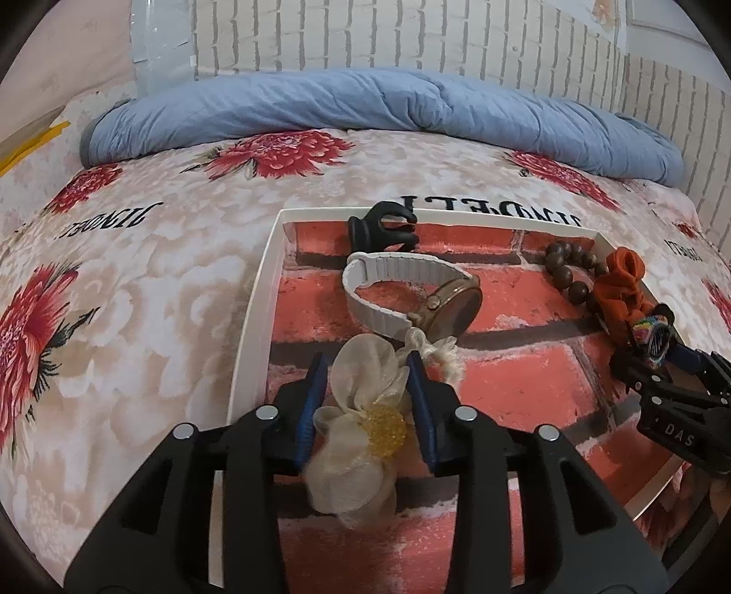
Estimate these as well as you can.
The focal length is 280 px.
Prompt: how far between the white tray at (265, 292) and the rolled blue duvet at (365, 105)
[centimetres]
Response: 51.9

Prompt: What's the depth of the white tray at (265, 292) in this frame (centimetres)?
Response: 15.1

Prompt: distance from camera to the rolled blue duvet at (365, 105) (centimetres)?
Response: 49.5

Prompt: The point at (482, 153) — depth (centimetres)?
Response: 47.4

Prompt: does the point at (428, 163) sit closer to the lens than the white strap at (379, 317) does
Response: nope

